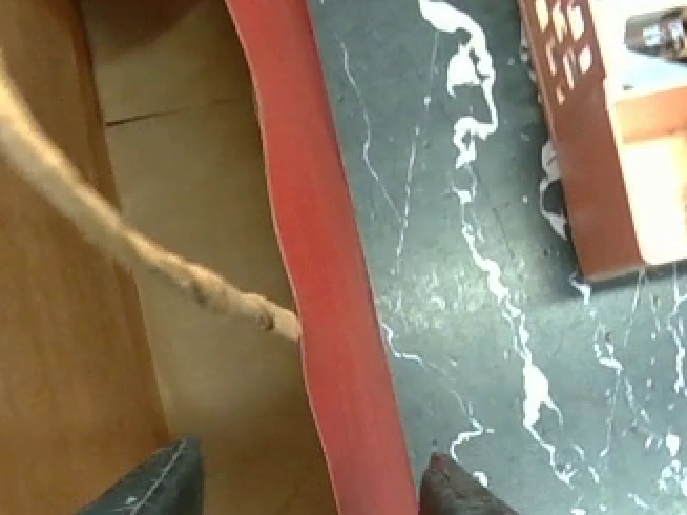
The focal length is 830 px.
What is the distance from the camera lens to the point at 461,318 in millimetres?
394

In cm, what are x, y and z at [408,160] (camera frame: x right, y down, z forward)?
(3.1, -4.5, 40.3)

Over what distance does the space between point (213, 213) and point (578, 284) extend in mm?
177

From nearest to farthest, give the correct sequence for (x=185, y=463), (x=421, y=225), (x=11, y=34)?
1. (x=185, y=463)
2. (x=11, y=34)
3. (x=421, y=225)

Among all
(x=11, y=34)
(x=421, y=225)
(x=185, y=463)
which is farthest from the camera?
(x=421, y=225)

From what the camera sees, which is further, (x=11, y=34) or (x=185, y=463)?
(x=11, y=34)

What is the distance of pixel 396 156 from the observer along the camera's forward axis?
1.325 ft

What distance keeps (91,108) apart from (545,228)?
222mm

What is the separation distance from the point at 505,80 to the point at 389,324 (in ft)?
0.42

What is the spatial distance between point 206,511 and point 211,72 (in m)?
0.21

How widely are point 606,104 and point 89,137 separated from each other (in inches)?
8.86

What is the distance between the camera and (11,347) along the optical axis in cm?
26.2

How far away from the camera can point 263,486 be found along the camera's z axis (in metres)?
0.38

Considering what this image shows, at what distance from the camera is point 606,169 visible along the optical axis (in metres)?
0.33

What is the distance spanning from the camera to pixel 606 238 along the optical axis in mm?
348

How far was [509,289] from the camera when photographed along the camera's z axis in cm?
39.4

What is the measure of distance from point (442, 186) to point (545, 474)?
5.71 inches

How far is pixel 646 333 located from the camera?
1.277ft

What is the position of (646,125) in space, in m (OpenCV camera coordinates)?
(0.130, -0.056, 0.366)

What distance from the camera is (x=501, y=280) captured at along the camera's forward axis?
395 millimetres

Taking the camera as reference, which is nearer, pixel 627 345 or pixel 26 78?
pixel 26 78

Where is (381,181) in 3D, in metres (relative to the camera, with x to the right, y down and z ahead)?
(0.018, -0.035, 0.403)

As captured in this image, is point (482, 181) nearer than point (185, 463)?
No
